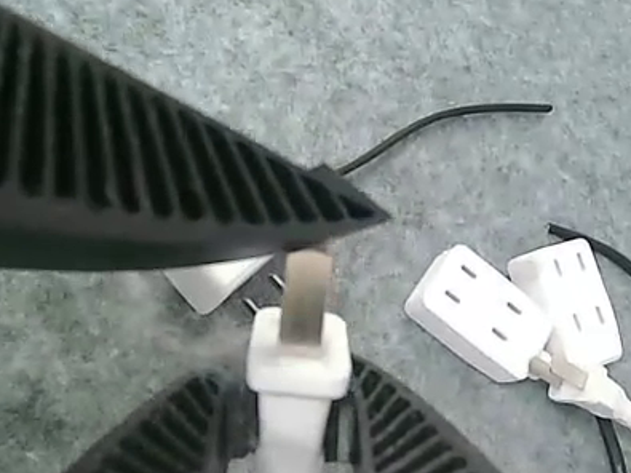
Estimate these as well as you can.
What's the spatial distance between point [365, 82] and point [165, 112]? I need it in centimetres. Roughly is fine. Approximately 23 cm.
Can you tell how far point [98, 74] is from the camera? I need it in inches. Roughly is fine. Approximately 3 in.
